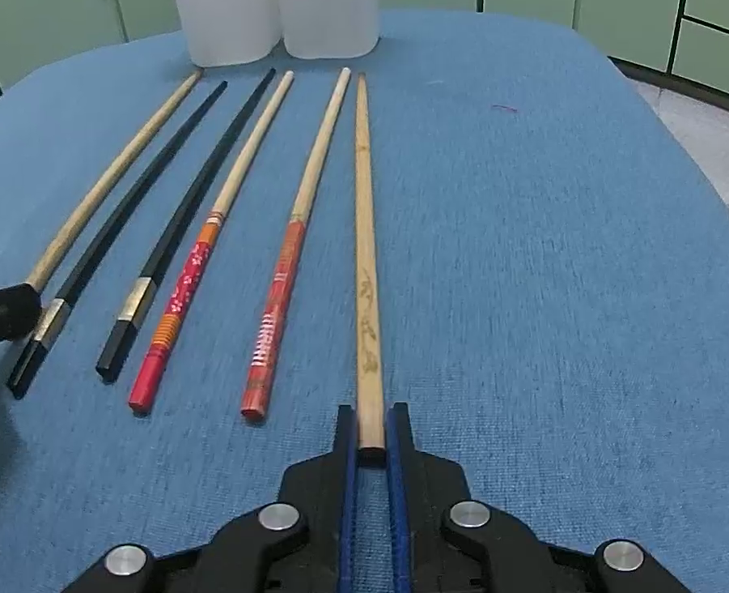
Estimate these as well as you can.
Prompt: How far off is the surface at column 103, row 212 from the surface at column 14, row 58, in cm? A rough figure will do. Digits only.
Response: 143

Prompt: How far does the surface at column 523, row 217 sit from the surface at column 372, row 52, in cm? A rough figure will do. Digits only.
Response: 21

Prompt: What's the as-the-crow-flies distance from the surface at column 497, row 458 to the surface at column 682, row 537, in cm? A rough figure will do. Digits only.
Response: 6

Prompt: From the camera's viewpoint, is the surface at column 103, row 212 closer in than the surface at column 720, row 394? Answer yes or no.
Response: no

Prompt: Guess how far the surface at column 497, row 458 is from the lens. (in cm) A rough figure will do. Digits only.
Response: 12

